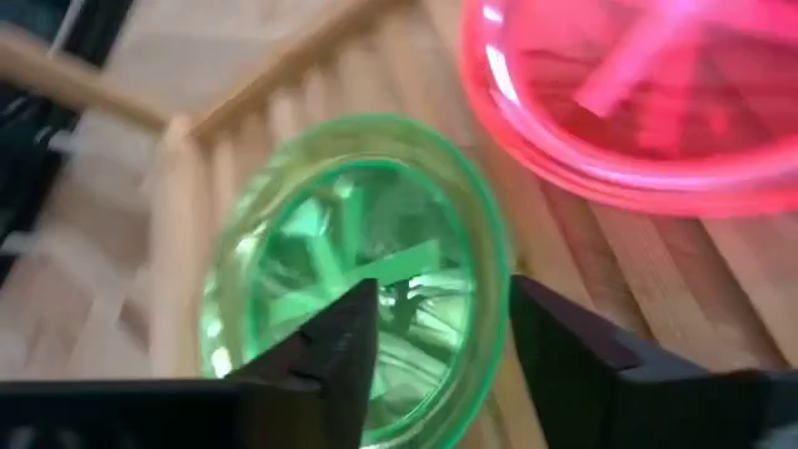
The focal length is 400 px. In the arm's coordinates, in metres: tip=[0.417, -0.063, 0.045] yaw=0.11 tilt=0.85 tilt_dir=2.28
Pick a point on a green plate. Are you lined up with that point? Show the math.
Green plate: at (367, 205)
Going straight down, the gripper lands at: (511, 308)
Error right in the picture ≈ -0.067 m
Error up in the picture ≈ 0.053 m
Picture right, in the arm's axes = (cos(yaw), sin(yaw)) = (cos(0.11), sin(0.11)) = (0.994, 0.110)
Picture up, in the arm's axes = (-sin(yaw), cos(yaw)) = (-0.110, 0.994)
Move = error right · picture right + error up · picture up = -0.067 · (0.994, 0.110) + 0.053 · (-0.110, 0.994) = (-0.072, 0.045) m
Target = tip + move = (0.417, -0.063) + (-0.072, 0.045) = (0.345, -0.018) m
Length of the move = √((-0.072)² + 0.045²) = 0.085 m
Lined up (within 0.02 m)? 0.085 ≥ 0.02, so no
